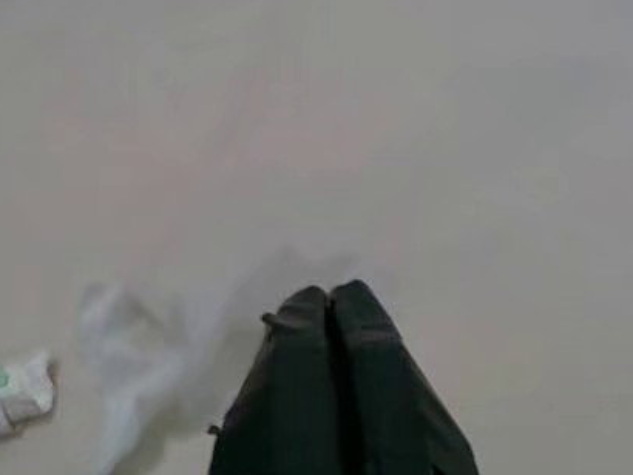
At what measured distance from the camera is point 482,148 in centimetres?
31.4

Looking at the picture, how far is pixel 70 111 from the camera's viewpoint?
42.9 centimetres

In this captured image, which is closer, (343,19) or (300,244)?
(300,244)

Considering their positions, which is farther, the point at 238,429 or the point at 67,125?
the point at 67,125

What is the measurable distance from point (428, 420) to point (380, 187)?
9.41 inches

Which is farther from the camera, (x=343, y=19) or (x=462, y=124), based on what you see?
(x=343, y=19)

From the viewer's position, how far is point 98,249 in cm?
31.1

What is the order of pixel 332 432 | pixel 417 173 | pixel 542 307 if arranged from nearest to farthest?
pixel 332 432
pixel 542 307
pixel 417 173

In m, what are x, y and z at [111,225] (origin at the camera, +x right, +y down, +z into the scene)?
(-0.108, -0.006, 0.323)

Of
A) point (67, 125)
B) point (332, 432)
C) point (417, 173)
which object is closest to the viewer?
point (332, 432)

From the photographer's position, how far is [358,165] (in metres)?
0.32

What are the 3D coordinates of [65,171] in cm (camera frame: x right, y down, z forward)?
(-15.4, -4.0, 37.2)

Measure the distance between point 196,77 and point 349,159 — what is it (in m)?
0.16

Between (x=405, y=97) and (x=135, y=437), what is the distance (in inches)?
9.21

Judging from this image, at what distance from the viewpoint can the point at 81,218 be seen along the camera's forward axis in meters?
0.33

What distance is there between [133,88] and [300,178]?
181 mm

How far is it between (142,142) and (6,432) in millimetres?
197

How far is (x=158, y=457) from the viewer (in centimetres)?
22.1

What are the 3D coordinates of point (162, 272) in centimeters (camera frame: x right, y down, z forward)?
(-7.2, 1.6, 28.8)

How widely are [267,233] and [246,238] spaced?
0.034 ft

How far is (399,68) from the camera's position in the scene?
0.39 meters

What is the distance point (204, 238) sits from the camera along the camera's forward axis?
30.2 centimetres

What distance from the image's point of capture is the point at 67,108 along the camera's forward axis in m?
0.43
